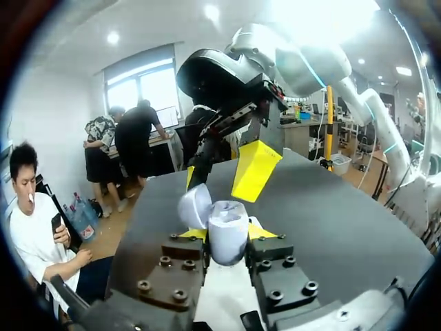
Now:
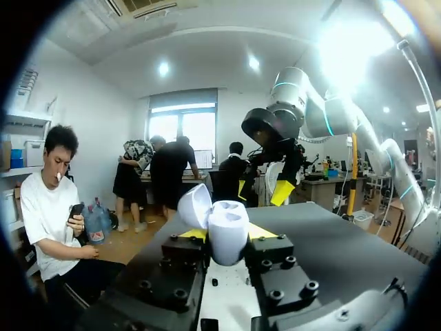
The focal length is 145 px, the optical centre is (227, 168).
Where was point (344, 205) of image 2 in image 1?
[320, 148]
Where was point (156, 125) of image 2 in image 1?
[114, 96]
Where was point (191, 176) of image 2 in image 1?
[158, 138]
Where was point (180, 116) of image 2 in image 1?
[137, 79]
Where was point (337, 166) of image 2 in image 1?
[309, 109]
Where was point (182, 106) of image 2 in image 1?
[139, 69]
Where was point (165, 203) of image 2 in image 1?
[138, 174]
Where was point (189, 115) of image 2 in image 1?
[146, 76]
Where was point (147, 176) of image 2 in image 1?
[114, 151]
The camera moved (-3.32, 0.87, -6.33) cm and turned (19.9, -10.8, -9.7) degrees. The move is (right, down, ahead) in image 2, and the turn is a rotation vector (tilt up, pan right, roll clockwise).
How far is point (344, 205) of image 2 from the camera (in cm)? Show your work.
In image 1: (320, 148)
Lens distortion: too large to triangulate
Depth by eye ≈ 134.7 cm
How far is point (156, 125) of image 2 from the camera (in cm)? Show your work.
In image 1: (114, 96)
Lens distortion: too large to triangulate
Depth by eye ≈ 297.9 cm
